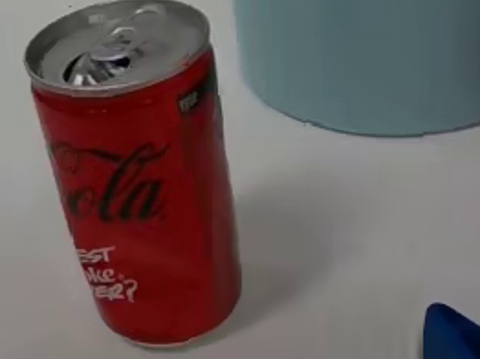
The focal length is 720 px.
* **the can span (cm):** 11.0
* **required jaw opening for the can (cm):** 4.9
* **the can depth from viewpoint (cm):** 19.4
